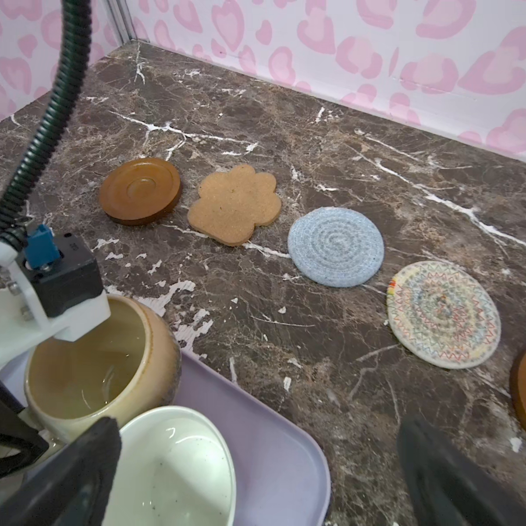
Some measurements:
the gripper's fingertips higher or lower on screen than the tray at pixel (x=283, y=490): higher
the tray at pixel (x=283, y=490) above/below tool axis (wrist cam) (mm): down by 166
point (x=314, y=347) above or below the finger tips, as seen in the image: above
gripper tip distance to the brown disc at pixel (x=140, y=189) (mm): 374
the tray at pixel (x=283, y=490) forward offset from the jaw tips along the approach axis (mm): 70
